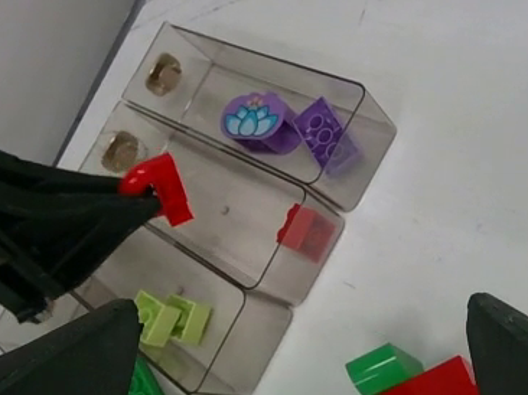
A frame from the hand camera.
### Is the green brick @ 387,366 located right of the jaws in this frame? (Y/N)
Y

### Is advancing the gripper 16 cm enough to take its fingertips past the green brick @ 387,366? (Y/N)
Y

